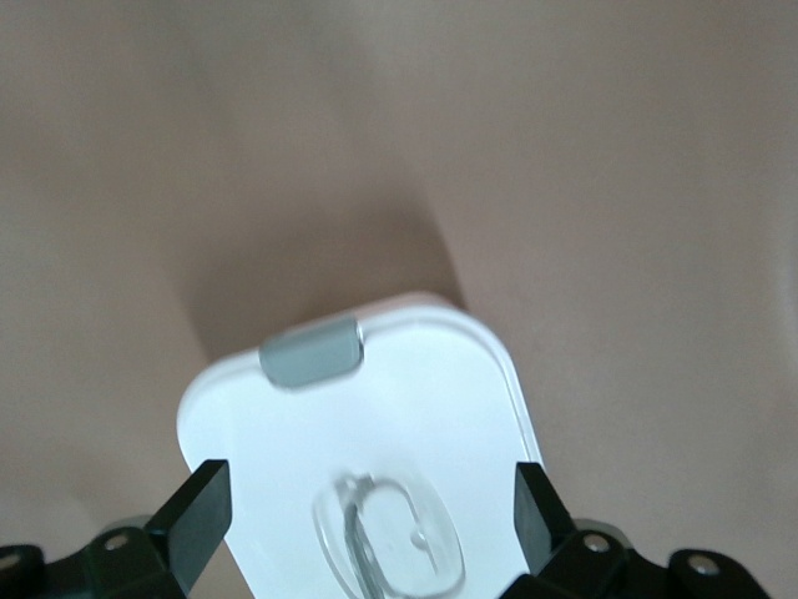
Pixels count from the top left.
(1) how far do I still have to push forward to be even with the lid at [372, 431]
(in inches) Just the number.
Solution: 5.9
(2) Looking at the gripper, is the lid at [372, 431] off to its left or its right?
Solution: left
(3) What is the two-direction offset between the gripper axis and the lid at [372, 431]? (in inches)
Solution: left by 0.4; down by 1.3
